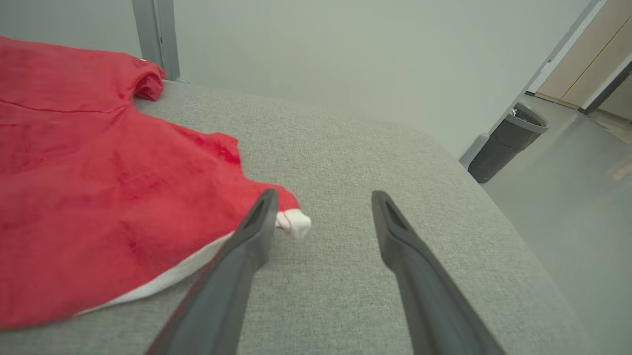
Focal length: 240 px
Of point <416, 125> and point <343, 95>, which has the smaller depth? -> point <343, 95>
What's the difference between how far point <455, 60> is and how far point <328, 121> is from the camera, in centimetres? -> approximately 29.3 cm
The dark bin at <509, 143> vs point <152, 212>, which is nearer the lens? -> point <152, 212>
